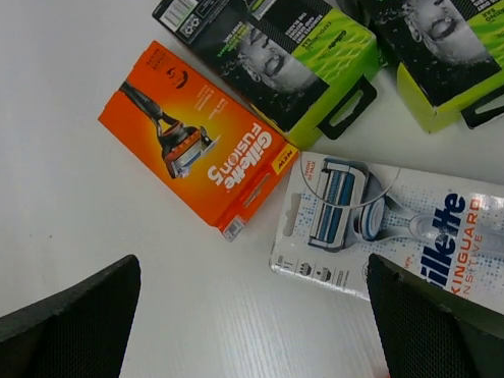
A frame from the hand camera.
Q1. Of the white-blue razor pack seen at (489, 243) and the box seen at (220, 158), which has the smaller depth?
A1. Between the white-blue razor pack seen at (489, 243) and the box seen at (220, 158), the one more in the foreground is the white-blue razor pack.

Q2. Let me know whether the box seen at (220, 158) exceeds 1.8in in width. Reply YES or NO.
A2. YES

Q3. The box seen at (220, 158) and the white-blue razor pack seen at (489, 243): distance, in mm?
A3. The distance separating the box seen at (220, 158) and the white-blue razor pack seen at (489, 243) is roughly 221mm.

